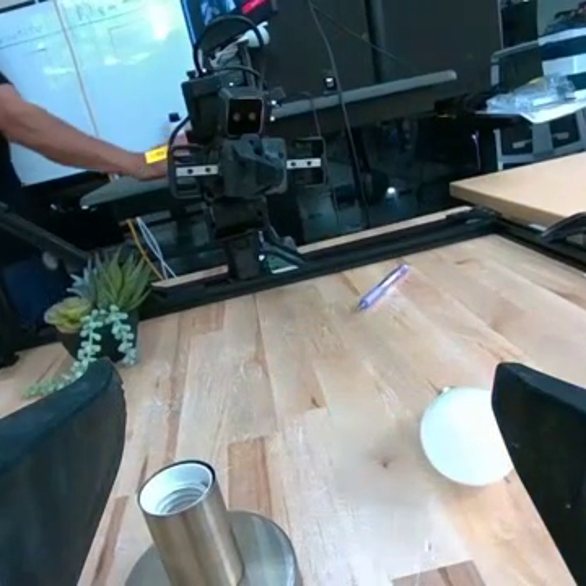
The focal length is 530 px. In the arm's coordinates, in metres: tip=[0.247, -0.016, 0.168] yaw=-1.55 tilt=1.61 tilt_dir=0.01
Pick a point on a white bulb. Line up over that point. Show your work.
White bulb: pixel (471, 464)
Spot straight below the gripper: below the picture
Gap right in the picture ≈ 0.087 m
Gap up in the picture ≈ 0.184 m
Picture right, in the arm's axes = (cos(yaw), sin(yaw)) = (cos(-1.55), sin(-1.55)) = (0.021, -1.000)
Picture up, in the arm's axes = (-sin(yaw), cos(yaw)) = (1.000, 0.021)
Move = gap right × picture right + gap up × picture up = 0.087 × (0.021, -1.000) + 0.184 × (1.000, 0.021) = (0.186, -0.083) m
Goal = tip + move = (0.247, -0.016) + (0.186, -0.083) = (0.433, -0.099) m
Length of the move = √(0.186² + (-0.083)²) = 0.204 m
Already lined up (within 0.02 m)? 0.204 ≥ 0.02, so no
